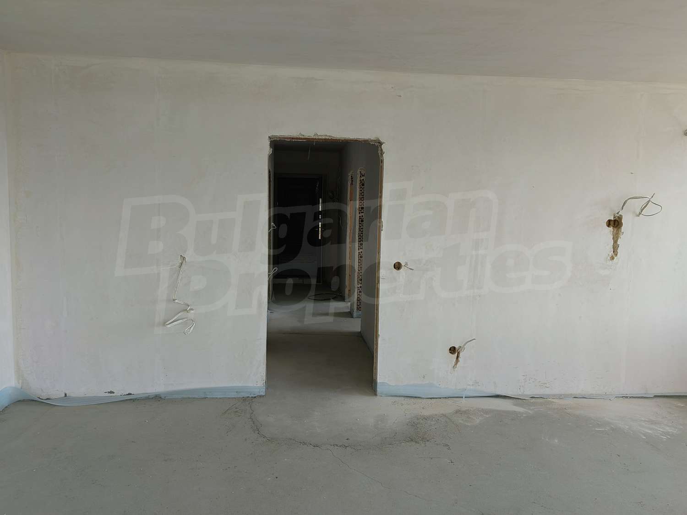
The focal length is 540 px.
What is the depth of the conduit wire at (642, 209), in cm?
447.0
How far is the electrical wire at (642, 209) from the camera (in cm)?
447.0
